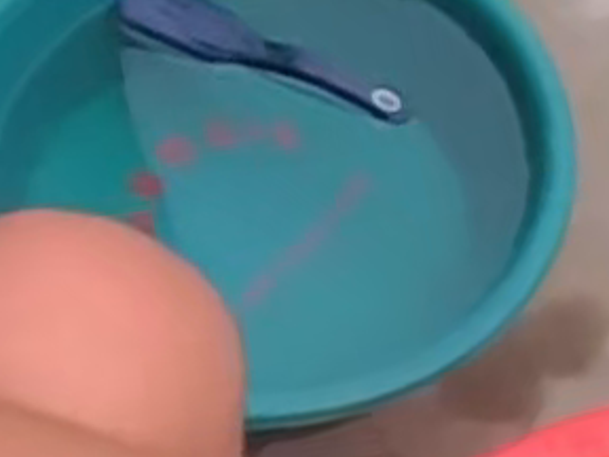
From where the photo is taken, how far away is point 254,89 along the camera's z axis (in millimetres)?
873

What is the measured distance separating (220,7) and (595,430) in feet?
1.281

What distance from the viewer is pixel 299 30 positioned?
0.878 meters

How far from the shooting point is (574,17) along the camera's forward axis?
1.016 meters

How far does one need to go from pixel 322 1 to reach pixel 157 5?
102 millimetres

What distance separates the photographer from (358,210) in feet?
2.831

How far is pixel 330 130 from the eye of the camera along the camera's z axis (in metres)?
0.866

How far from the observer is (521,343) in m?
0.866

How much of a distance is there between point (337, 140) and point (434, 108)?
2.57 inches

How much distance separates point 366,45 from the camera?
85.5cm

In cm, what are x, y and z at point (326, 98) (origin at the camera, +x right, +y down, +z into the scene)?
(1.3, -7.7, 85.8)

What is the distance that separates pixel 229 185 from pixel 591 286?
23.2cm

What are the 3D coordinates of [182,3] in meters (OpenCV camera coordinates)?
(-0.076, -0.140, 0.901)

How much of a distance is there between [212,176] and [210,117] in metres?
0.038

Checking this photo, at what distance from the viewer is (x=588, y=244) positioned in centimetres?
90.3

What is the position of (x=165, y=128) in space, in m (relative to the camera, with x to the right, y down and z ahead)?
(-0.085, -0.062, 0.895)

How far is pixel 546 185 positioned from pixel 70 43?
0.303 metres

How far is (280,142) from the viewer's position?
0.883 m
